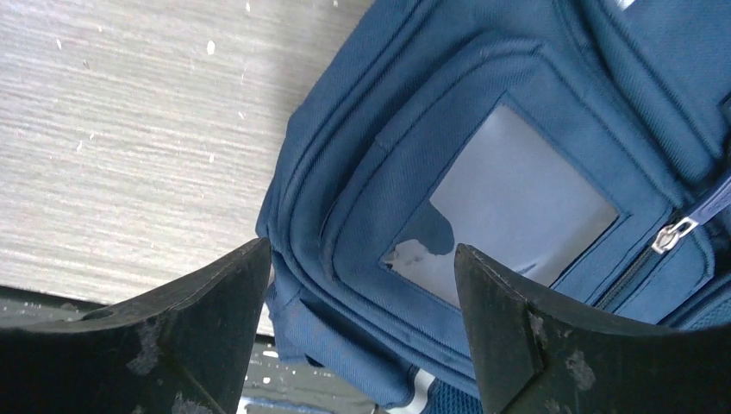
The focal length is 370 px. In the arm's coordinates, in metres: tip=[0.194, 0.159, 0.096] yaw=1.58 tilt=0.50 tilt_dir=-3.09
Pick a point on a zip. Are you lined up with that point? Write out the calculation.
Zip: at (714, 202)
Spot straight below the gripper: (361, 230)
Offset right in the image ≈ 0.148 m
Offset up in the image ≈ 0.018 m
Image right, in the arm's axes = (cos(yaw), sin(yaw)) = (cos(1.58), sin(1.58)) = (-0.009, 1.000)
Image up, in the arm's axes = (-sin(yaw), cos(yaw)) = (-1.000, -0.009)
Move = offset right × image right + offset up × image up = 0.148 × (-0.009, 1.000) + 0.018 × (-1.000, -0.009) = (-0.019, 0.148) m
Target = tip + move = (0.194, 0.159) + (-0.019, 0.148) = (0.175, 0.307) m
Length of the move = √((-0.019)² + 0.148²) = 0.149 m
Lined up (within 0.02 m)? 0.149 ≥ 0.02, so no
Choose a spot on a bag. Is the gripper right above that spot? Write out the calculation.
Bag: at (509, 127)
Spot straight below the gripper: (361, 230)
Offset right in the image ≈ 0.060 m
Offset up in the image ≈ 0.045 m
Image right, in the arm's axes = (cos(yaw), sin(yaw)) = (cos(1.58), sin(1.58)) = (-0.009, 1.000)
Image up, in the arm's axes = (-sin(yaw), cos(yaw)) = (-1.000, -0.009)
Move = offset right × image right + offset up × image up = 0.060 × (-0.009, 1.000) + 0.045 × (-1.000, -0.009) = (-0.046, 0.060) m
Target = tip + move = (0.194, 0.159) + (-0.046, 0.060) = (0.148, 0.219) m
Length of the move = √((-0.046)² + 0.060²) = 0.076 m
Lined up (within 0.02 m)? 0.076 ≥ 0.02, so no
